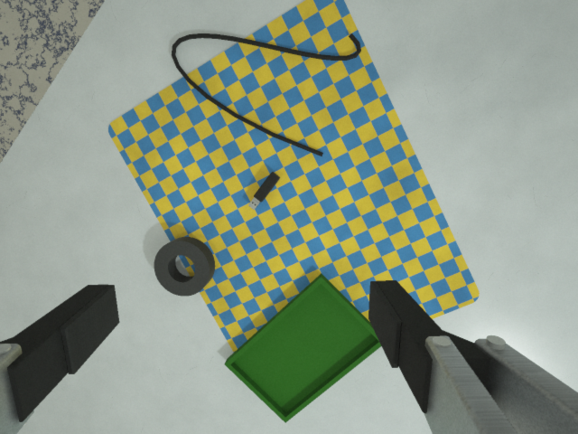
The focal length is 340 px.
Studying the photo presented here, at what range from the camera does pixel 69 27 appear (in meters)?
1.044

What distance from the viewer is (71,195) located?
1.319 feet

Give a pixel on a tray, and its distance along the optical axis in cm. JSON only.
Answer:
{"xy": [304, 349], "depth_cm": 39.8}

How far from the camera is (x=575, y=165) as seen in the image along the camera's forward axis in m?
0.332

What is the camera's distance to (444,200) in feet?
1.157

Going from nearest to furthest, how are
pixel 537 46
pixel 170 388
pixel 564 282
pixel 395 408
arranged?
pixel 537 46 < pixel 564 282 < pixel 395 408 < pixel 170 388

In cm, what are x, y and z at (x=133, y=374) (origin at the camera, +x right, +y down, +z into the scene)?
(-20.2, 20.5, 43.8)

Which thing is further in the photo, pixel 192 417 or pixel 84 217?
pixel 192 417

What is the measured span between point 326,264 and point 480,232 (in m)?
0.165

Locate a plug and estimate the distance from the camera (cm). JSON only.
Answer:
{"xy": [264, 190], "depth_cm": 36.1}

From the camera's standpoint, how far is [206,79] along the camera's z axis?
1.173ft

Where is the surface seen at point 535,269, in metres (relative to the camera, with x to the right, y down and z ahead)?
(0.259, 0.056, 0.355)

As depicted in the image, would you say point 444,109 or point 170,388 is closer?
point 444,109

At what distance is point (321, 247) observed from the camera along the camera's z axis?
14.81 inches

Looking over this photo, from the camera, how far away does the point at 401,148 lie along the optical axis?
0.347 m

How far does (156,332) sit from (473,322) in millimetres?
374

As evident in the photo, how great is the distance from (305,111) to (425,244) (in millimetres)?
191

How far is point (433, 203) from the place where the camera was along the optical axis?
35.3 centimetres

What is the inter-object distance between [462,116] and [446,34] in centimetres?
7.9
